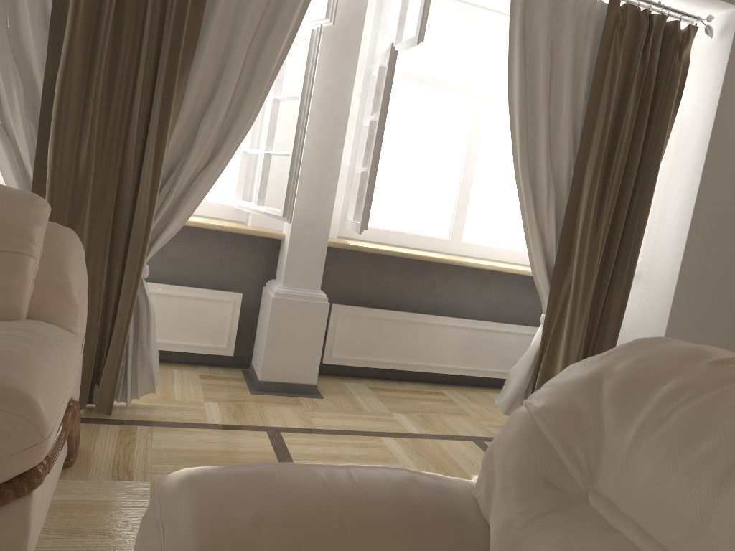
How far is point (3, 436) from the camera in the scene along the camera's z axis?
4.31ft

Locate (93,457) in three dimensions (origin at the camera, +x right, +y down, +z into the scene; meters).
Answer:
(-0.96, 0.64, 2.23)

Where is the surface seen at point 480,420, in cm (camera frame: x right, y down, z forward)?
(60, 77, 339)

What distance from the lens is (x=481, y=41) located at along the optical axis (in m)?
3.91

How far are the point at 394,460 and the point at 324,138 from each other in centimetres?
158

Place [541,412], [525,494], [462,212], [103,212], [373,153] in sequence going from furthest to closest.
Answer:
[462,212], [373,153], [103,212], [541,412], [525,494]

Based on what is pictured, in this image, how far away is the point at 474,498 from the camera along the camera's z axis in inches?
45.9

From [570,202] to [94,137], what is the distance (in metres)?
2.19

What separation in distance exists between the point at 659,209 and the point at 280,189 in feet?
6.86

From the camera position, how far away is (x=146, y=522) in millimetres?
1092

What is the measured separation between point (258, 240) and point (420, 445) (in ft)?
4.70

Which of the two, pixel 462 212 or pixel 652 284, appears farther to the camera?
pixel 462 212

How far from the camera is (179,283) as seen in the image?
11.2 feet

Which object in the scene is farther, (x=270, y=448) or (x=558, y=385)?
(x=270, y=448)

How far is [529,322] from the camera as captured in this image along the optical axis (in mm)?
4142

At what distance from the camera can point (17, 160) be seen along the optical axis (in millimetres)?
2473

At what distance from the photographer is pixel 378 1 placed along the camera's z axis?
362 cm

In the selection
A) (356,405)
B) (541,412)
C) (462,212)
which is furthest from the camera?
(462,212)

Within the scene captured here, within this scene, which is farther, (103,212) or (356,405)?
(356,405)

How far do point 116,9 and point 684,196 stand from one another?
2842 mm

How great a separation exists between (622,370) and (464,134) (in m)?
3.09

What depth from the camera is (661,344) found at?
114 cm

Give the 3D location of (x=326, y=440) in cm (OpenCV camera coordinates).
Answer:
(-18, 71, 275)
